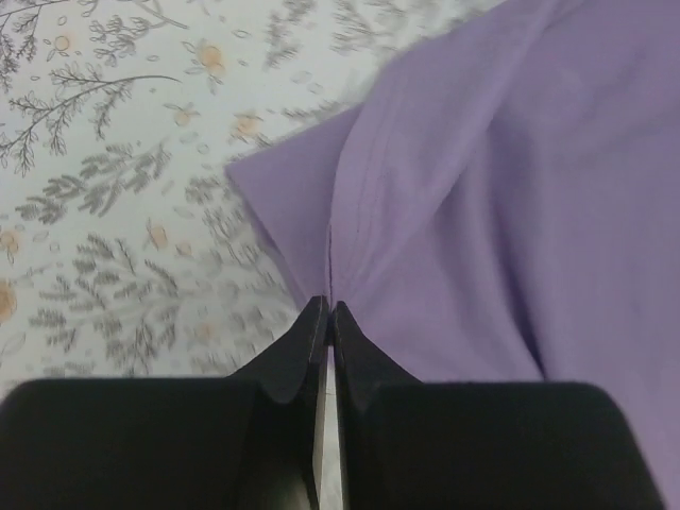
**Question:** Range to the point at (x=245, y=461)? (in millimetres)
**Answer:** 33 mm

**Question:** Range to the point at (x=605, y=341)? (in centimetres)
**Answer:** 25.2 cm

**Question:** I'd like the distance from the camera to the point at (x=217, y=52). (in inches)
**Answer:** 10.1 in

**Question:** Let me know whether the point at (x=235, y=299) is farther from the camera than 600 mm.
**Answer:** no

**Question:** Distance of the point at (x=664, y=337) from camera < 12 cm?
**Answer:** no

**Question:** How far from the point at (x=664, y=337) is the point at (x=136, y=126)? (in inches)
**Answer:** 13.9 in

